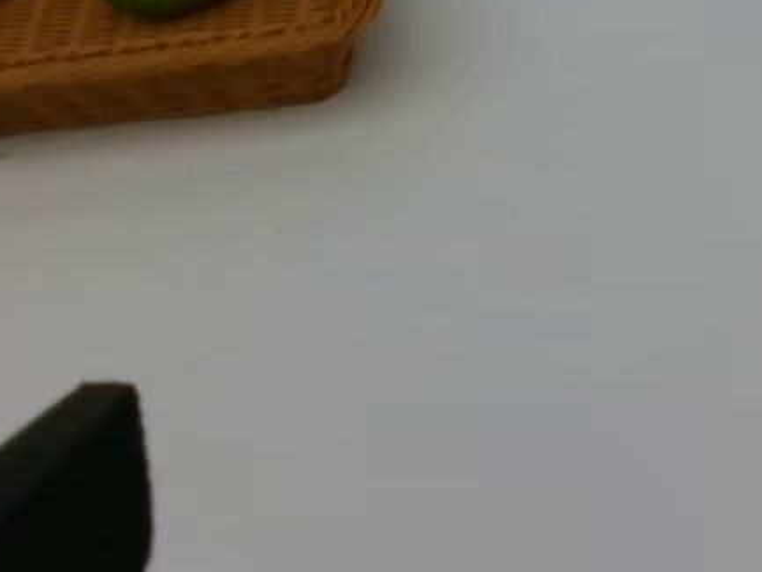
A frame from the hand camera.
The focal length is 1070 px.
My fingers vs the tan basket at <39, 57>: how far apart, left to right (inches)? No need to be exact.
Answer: The lateral move that lines the hand up with the tan basket at <39, 57> is 8 inches left.
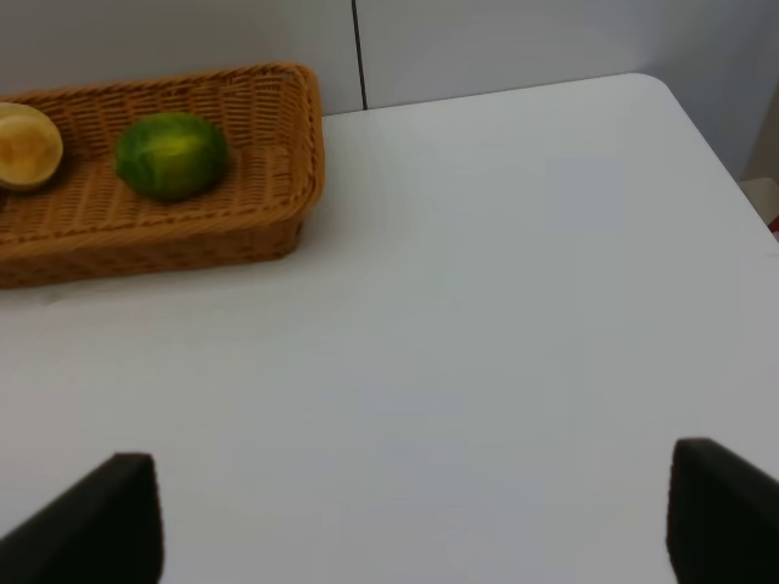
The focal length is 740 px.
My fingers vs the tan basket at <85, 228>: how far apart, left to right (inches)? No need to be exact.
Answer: The lateral move that lines the hand up with the tan basket at <85, 228> is 8 inches left.
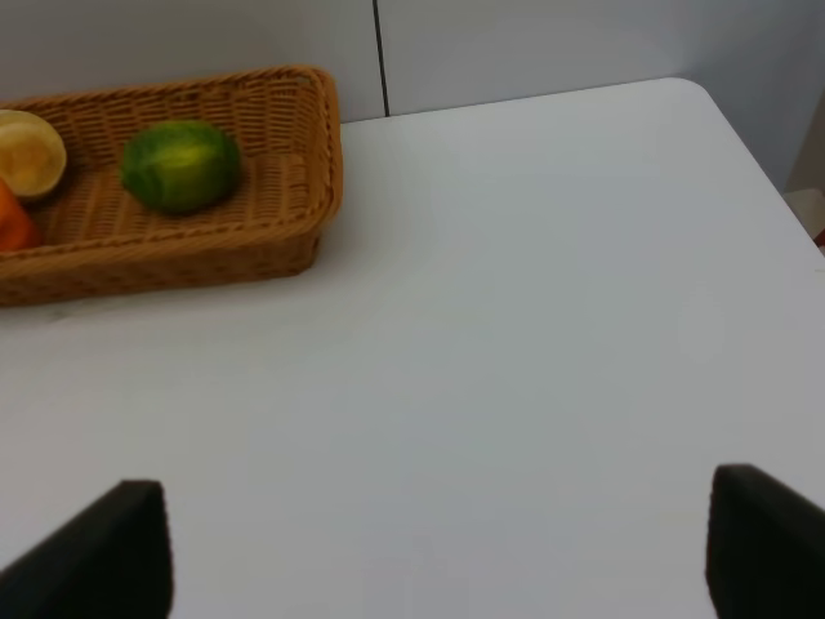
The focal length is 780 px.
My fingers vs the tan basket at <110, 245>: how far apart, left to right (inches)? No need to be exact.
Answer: The lateral move that lines the hand up with the tan basket at <110, 245> is 7 inches left.
